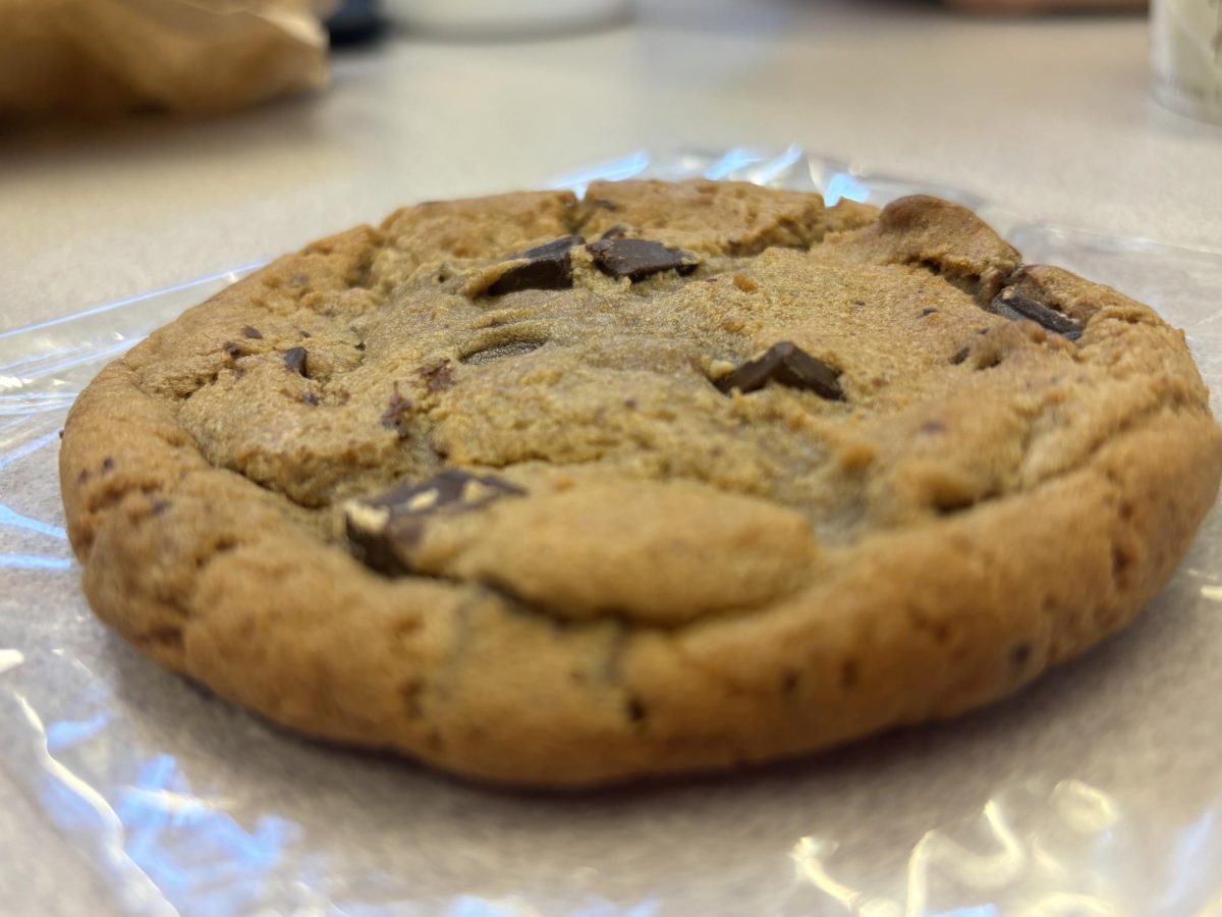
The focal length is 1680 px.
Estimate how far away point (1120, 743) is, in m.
0.132
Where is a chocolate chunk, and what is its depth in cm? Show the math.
Location: (413, 513)
Edge pixels: (352, 543), (501, 478)
Size in pixels = sqrt((501 - 352)^2 + (543 - 478)^2) = 163 px
Actual size: about 1.3 cm
Depth = focal length * actual size / size in pixels = 1680 * 1.3 / 163 = 13.4 cm
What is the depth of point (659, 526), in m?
0.127
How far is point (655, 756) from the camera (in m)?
0.123
